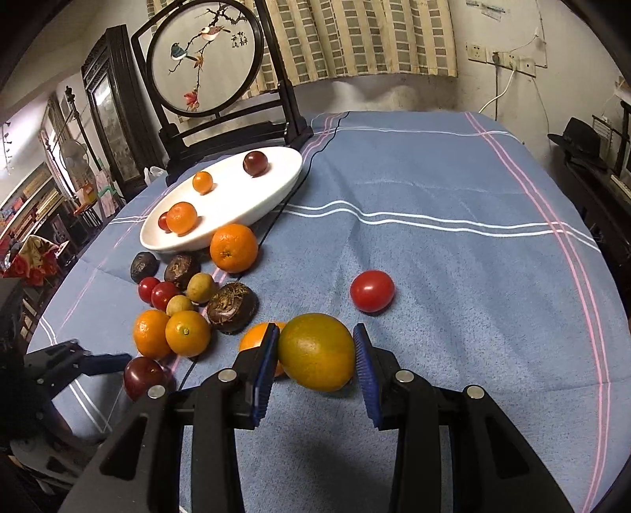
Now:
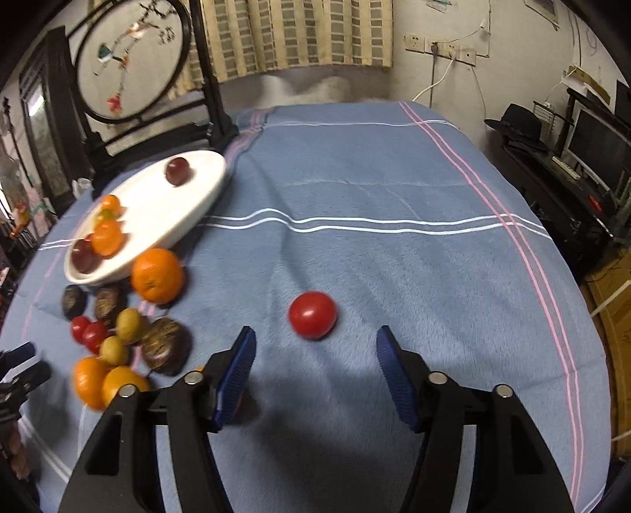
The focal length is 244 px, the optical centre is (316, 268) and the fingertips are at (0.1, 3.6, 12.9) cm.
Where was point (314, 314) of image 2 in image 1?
[374, 291]
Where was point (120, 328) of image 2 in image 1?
[190, 289]
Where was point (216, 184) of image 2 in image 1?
[293, 176]
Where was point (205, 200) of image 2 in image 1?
[282, 190]
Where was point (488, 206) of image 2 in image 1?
[541, 214]
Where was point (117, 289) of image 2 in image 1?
[191, 257]
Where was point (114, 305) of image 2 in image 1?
[186, 270]
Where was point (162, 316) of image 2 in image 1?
[233, 282]
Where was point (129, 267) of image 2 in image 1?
[208, 237]
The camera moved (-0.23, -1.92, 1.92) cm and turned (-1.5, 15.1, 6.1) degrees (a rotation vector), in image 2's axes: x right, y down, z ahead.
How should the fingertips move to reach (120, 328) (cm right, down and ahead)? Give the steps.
Match in image 1: (190, 289)
Lens distortion: too large to triangulate
Estimated depth ≈ 14.0 cm
Right of the camera ≈ -15.3 cm
Down from the camera ≈ 4.7 cm
Offset = (right, down, depth) - fingertips = (-15.3, 4.7, 14.0) - (0.1, 3.6, 12.9) = (-15.4, 1.1, 1.1) cm
Between the fingers? no
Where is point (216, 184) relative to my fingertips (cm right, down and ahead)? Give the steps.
Match in image 1: (293, 176)
Lens distortion: too large to triangulate
Estimated depth ≈ 21.9 cm
Right of the camera ≈ -10.1 cm
Down from the camera ≈ -8.4 cm
Offset = (right, down, depth) - fingertips = (-10.1, -8.4, 21.9) - (0.1, 3.6, 12.9) = (-10.2, -12.0, 9.0) cm
Between the fingers? no
